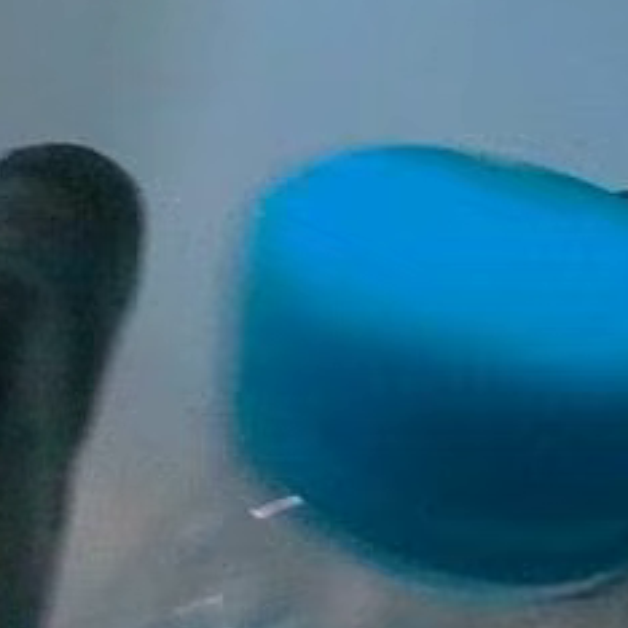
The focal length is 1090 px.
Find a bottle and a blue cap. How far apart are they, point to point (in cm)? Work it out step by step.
Bottle: at (460, 546), depth ≈ 6.8 cm
Blue cap: at (484, 352), depth ≈ 6.6 cm
Gap across the image ≈ 1.3 cm
Depth gap = 6.8 - 6.6 = 0.2 cm
Distance = sqrt(gap across the image^2 + depth gap^2) = sqrt(1.3^2 + 0.2^2) = 1.3 cm
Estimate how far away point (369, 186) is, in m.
0.072
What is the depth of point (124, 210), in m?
0.089
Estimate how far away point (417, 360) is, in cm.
6.6
